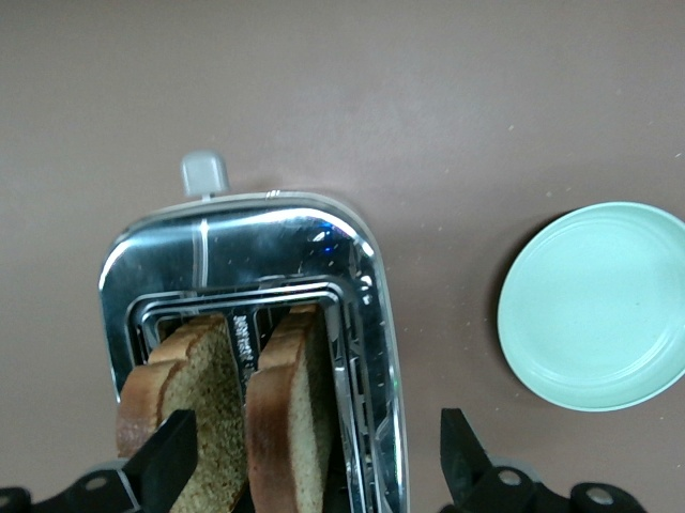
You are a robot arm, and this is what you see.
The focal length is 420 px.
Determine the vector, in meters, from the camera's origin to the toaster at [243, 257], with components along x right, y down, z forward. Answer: -0.050, -0.002, 0.203
